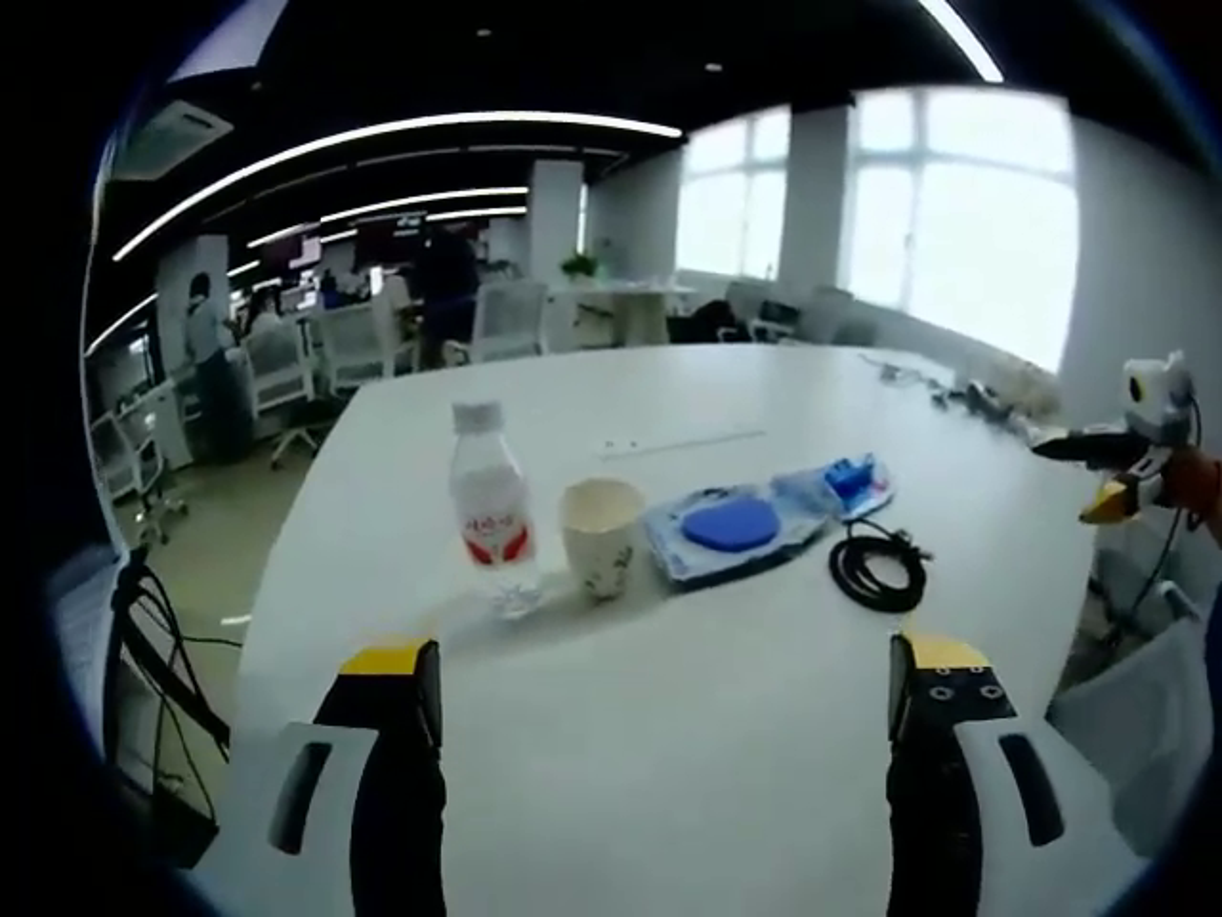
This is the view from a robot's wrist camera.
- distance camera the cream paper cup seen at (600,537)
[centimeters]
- Maybe 28.3 cm.
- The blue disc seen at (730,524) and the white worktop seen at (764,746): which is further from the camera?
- I'd go with the blue disc.
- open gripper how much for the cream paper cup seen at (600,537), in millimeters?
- That'd be about 54 mm.
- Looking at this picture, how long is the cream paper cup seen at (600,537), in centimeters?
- Around 10.1 cm long.
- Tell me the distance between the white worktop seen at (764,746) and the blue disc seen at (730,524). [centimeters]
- Roughly 22.9 cm.
